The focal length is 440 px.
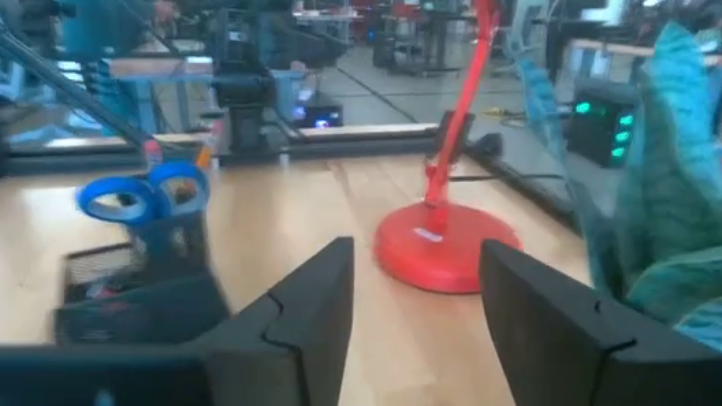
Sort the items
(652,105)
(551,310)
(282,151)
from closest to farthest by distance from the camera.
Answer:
1. (551,310)
2. (652,105)
3. (282,151)

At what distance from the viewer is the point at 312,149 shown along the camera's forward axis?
29.79 inches

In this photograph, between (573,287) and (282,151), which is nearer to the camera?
(573,287)

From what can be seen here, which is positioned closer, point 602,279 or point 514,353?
point 514,353

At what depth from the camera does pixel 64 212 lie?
0.54m

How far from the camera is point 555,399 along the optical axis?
0.244 feet

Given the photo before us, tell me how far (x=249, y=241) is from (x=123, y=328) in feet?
0.67

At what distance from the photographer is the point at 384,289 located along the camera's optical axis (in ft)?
1.37

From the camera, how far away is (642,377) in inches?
2.16

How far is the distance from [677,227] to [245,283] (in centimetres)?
34.7

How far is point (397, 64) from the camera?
459.7 centimetres

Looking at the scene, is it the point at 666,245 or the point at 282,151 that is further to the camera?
the point at 282,151

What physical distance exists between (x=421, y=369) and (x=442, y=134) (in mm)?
246

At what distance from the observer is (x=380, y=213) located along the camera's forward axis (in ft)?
1.86

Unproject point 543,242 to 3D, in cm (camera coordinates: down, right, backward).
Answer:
(4.5, 20.9, -50.4)

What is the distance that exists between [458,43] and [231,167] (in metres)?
4.29

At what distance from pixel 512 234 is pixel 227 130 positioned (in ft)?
1.57

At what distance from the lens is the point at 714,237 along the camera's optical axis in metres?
0.16

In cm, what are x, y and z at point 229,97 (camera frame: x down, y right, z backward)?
(-16.1, -20.2, -68.0)

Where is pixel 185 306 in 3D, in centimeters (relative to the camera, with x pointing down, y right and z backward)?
(7.1, -12.1, -30.8)

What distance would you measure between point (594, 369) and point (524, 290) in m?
0.02

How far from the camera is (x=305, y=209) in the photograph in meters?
0.57

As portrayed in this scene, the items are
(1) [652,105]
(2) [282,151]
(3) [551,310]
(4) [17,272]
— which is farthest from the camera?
(2) [282,151]
